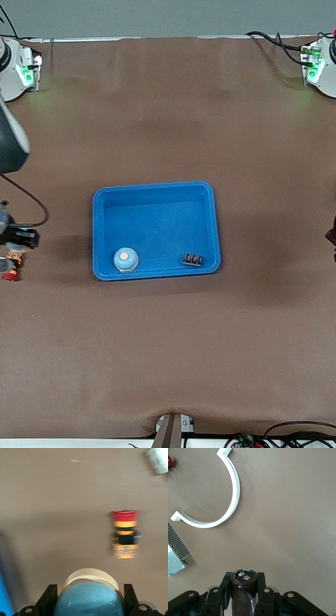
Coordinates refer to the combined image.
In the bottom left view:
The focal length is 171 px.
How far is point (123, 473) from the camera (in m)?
0.28
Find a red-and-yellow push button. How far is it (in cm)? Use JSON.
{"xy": [125, 535], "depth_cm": 27.5}
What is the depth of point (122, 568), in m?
0.31
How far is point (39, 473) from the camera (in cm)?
28.0
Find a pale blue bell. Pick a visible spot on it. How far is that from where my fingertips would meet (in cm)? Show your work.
Where the fingertips would meet: pixel (90, 591), depth ≈ 16.4 cm
Pale blue bell: pixel (88, 607), depth ≈ 11.4 cm
Forward = object depth - fingertip depth = 11.4 - 16.4 = -5.0 cm
Right of the fingertips ≈ 0.2 cm
Down from the fingertips ≈ -0.7 cm
Distance = √(forward² + right² + down²) = √((-5.0)² + 0.2² + (-0.7)²) = 5.1 cm
